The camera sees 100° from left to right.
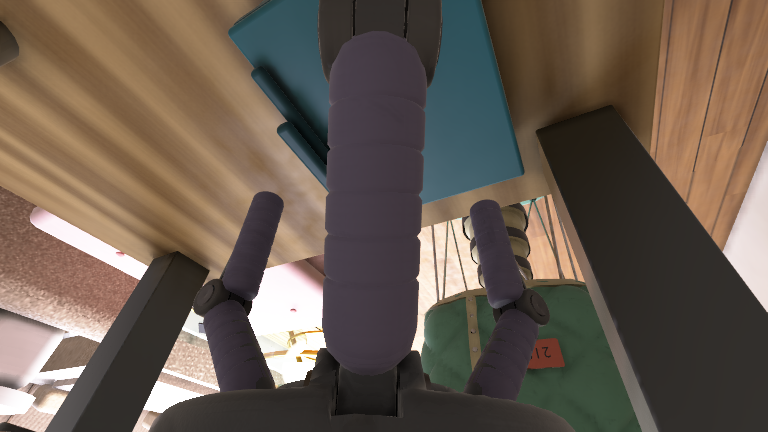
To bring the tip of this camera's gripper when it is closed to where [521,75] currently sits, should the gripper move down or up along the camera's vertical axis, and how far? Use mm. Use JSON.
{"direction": "up", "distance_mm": 66}

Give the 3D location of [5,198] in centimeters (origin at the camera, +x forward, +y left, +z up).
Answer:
(100.2, 116.3, 5.4)

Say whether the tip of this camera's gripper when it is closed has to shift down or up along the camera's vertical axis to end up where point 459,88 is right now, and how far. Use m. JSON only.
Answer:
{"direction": "up", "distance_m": 0.046}

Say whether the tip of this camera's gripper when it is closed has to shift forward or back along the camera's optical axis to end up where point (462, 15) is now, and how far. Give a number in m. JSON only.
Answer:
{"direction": "forward", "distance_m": 0.023}

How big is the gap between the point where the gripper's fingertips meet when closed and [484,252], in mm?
59

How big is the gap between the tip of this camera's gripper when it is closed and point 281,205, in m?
0.052

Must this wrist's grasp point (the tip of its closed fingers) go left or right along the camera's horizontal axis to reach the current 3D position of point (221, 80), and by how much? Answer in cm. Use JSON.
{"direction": "left", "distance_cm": 11.1}

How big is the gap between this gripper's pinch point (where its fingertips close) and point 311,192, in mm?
187

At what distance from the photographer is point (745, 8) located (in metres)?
0.855

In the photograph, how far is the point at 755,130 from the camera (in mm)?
1113

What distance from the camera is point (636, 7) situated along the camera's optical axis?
0.179 metres

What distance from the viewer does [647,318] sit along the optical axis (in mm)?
140

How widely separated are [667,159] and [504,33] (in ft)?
4.710

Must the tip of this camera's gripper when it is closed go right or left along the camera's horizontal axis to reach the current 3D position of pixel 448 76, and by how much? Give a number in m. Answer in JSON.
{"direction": "right", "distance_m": 0.037}

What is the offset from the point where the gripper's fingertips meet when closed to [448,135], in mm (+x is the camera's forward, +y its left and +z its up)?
(73, -42, 26)

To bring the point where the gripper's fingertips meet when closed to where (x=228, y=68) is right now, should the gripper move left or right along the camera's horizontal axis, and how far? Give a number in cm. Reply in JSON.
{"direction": "left", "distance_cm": 10.3}

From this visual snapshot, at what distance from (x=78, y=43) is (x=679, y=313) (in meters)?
0.367

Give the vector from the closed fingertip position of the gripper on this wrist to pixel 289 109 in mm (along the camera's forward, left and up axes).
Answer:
(59, 53, 37)

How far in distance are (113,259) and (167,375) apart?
1.619m

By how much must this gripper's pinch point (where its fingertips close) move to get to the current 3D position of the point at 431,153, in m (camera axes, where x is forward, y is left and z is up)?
(0.084, -0.033, 0.017)
